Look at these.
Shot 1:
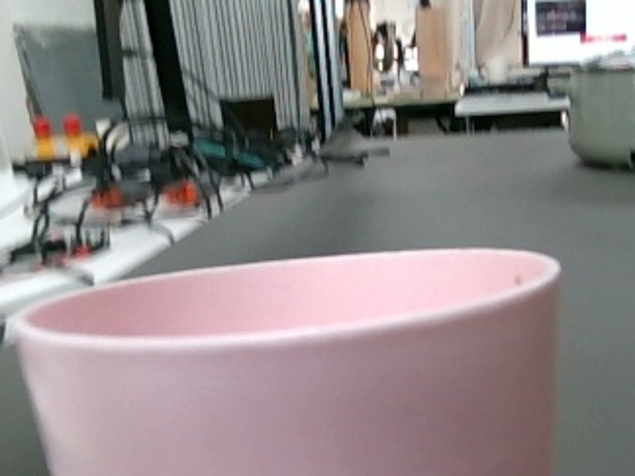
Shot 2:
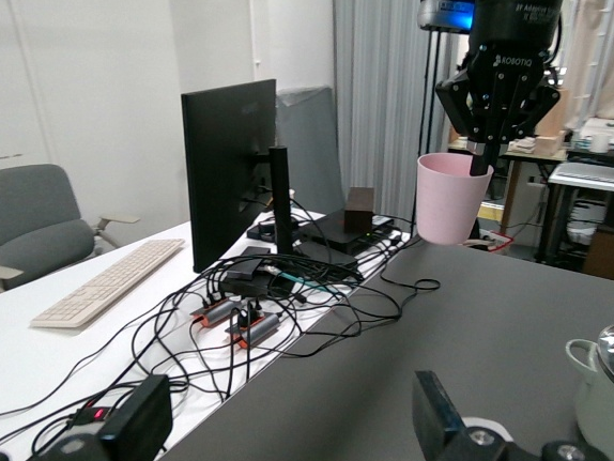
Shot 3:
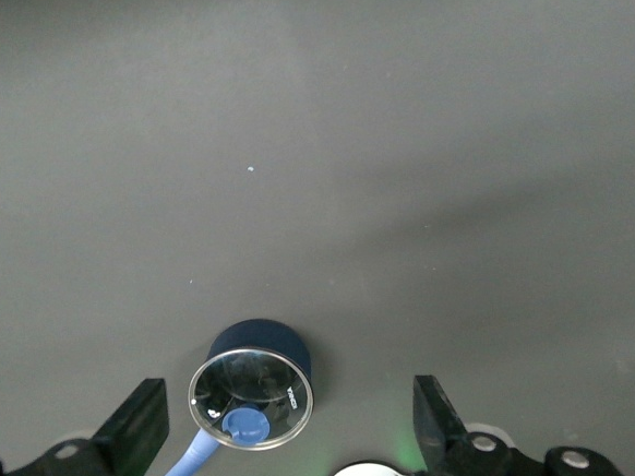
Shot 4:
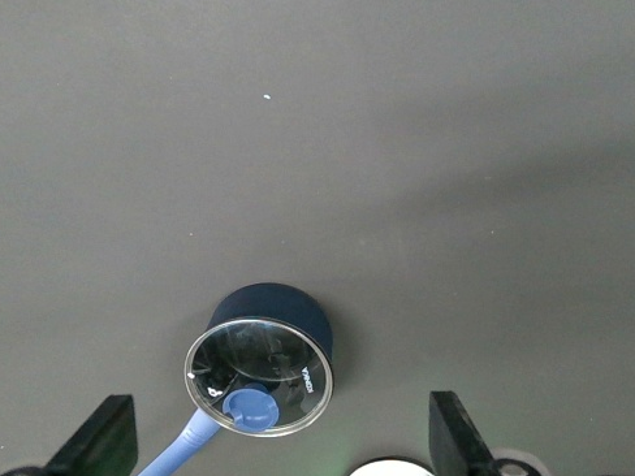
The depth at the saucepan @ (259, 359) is 0.578 m.
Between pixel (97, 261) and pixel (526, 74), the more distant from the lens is pixel (97, 261).
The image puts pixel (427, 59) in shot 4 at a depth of 0.495 m.
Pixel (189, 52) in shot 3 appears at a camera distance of 0.506 m.
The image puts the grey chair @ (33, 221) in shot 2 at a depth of 1.678 m.
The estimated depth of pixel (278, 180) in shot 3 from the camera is 0.559 m.
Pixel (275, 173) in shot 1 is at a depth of 1.327 m.
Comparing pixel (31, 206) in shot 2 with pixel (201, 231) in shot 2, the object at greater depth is pixel (31, 206) in shot 2.
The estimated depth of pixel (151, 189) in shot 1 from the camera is 1.172 m.
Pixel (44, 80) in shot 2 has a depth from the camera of 1.958 m.
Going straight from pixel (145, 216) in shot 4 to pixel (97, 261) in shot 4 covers 0.093 m.
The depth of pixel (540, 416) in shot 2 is 0.617 m.
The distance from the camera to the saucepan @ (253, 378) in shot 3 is 0.581 m.
